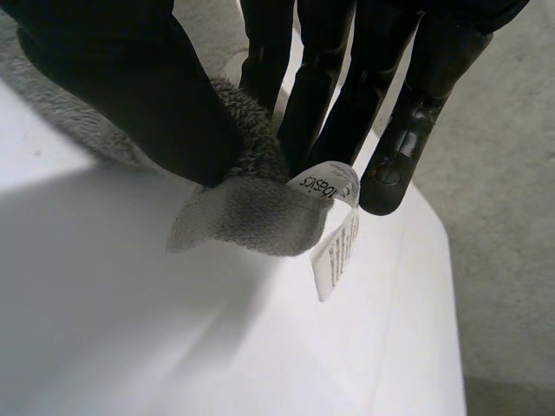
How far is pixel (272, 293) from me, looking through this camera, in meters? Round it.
0.22 m
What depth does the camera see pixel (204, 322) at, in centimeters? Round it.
17 cm
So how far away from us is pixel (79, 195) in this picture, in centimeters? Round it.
16 cm
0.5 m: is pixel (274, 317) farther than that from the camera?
no
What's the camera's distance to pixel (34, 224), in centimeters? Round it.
14 cm
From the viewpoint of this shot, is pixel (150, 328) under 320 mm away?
yes
